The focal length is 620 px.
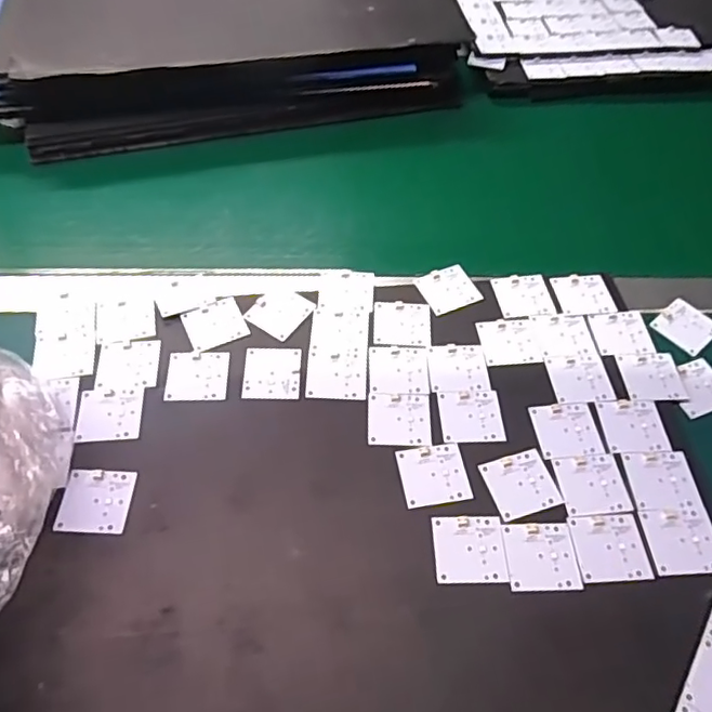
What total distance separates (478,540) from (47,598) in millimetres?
284

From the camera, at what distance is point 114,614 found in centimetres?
39.4

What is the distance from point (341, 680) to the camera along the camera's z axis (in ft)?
1.242

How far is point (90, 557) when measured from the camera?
1.346 feet

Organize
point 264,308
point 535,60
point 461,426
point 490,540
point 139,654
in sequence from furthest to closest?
1. point 535,60
2. point 264,308
3. point 461,426
4. point 490,540
5. point 139,654

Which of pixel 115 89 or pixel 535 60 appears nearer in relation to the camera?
pixel 115 89

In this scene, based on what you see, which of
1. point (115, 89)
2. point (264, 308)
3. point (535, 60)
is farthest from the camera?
point (535, 60)

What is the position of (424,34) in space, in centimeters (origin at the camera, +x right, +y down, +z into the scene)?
(7.5, -35.1, 67.0)

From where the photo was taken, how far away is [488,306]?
1.768ft

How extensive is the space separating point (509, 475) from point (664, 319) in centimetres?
21.7

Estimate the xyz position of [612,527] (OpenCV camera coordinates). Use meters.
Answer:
(0.177, 0.118, 0.433)

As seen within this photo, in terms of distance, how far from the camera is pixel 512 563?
1.369 ft

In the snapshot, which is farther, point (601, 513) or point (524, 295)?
point (524, 295)

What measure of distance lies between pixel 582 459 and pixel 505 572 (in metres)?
0.107

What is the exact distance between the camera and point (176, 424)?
1.525 ft

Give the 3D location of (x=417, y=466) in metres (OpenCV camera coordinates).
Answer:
(0.045, 0.081, 0.455)

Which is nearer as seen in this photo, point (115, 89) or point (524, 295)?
point (524, 295)

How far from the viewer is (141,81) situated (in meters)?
0.623

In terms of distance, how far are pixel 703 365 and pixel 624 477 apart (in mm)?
139

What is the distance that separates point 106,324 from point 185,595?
0.762 feet

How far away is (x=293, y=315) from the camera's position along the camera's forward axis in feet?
1.722

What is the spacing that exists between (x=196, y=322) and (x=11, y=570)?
9.65 inches

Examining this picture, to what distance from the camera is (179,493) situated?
17.24 inches
